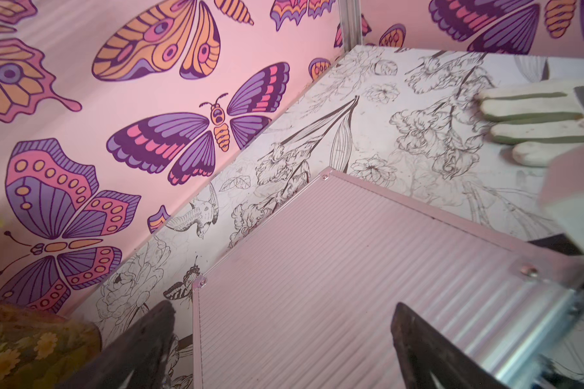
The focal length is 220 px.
* **lateral and vertical TCP move to the white work glove at (534, 115):** Right by 31.3cm, then up by 4.4cm
* **tool tip to the white work glove at (534, 115) along axis:** 21.9cm
